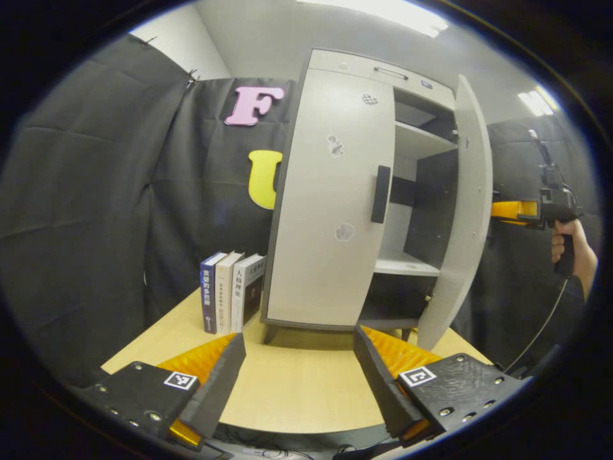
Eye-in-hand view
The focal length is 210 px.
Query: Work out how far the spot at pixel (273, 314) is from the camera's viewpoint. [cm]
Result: Approximately 52.3 centimeters.
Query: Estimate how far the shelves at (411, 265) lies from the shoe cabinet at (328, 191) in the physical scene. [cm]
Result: 37.4 centimeters
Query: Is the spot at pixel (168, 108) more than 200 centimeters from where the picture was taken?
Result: no
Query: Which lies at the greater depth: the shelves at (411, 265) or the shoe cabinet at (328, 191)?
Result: It would be the shelves.
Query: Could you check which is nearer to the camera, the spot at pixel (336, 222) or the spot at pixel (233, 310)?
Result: That's the spot at pixel (336, 222).
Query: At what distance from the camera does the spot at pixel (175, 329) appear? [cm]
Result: About 49.2 centimeters from the camera.
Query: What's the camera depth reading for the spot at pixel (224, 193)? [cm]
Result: I'd estimate 91.8 centimeters.
